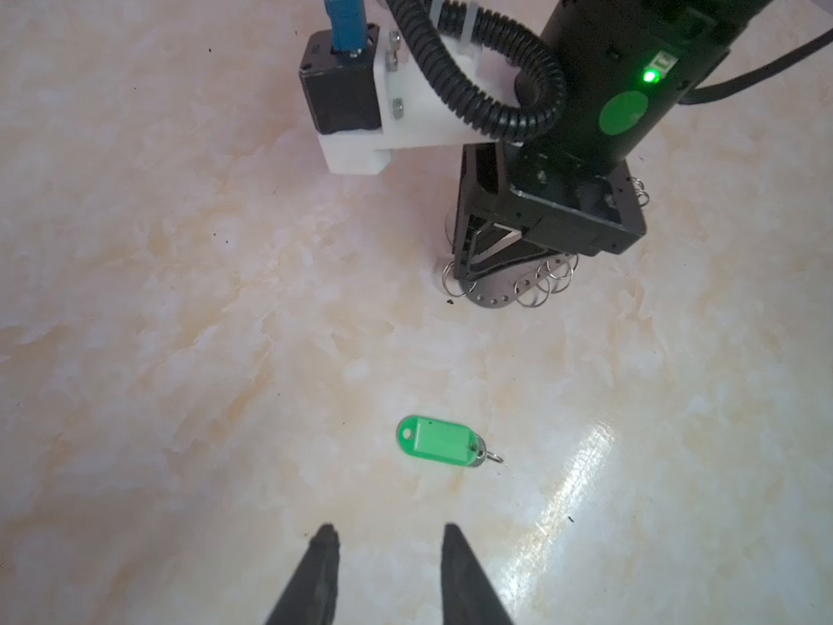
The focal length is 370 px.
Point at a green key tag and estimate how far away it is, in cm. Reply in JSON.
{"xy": [438, 445], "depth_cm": 22.2}
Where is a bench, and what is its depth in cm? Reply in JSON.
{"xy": [100, 289], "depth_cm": 23.0}
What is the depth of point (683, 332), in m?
0.26
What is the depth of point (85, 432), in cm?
20.7
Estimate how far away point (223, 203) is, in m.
0.26
